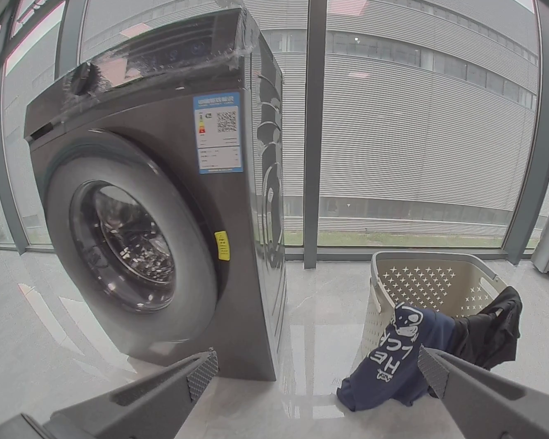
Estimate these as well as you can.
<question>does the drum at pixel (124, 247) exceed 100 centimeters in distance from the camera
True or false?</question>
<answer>False</answer>
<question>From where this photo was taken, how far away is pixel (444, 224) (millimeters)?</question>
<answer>Roughly 1065 millimeters</answer>
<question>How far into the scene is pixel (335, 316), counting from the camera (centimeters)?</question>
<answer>Roughly 77.9 centimeters</answer>
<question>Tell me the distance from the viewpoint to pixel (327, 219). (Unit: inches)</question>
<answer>Roughly 45.9 inches</answer>
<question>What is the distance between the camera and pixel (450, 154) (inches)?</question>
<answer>Roughly 36.2 inches</answer>
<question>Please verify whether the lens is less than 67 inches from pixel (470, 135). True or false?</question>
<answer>True</answer>
